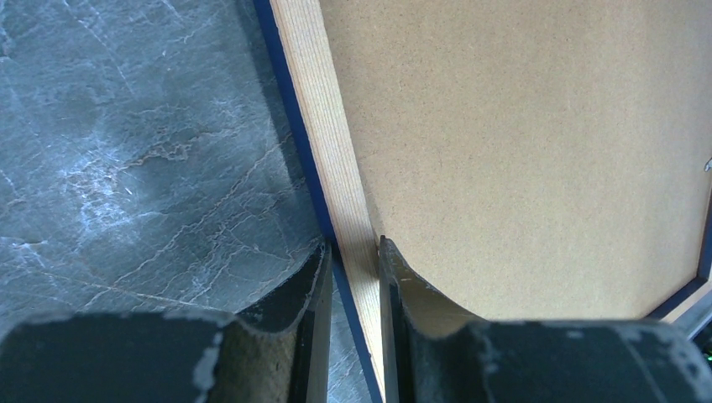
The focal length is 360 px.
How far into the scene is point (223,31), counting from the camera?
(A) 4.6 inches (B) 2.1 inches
(A)
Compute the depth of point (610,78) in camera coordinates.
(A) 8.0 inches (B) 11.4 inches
(A)
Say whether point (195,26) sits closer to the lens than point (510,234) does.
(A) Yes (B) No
(A)
